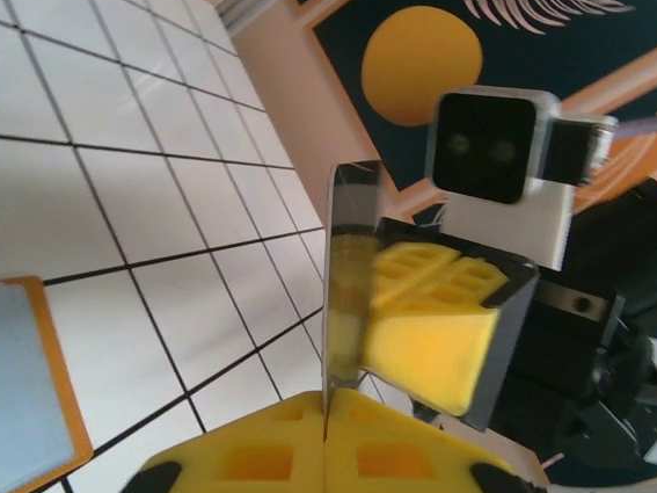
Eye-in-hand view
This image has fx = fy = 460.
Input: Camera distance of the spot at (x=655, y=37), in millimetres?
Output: Looks like 590 millimetres.
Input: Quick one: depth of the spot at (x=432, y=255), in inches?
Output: It's roughly 6.6 inches from the lens.
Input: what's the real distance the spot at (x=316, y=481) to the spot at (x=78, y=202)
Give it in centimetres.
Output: Close to 31.0 centimetres.
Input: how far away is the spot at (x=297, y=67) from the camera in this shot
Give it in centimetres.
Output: 76.0 centimetres.
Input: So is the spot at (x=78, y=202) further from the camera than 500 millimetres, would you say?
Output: No.
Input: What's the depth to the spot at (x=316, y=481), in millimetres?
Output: It's roughly 60 millimetres from the lens.
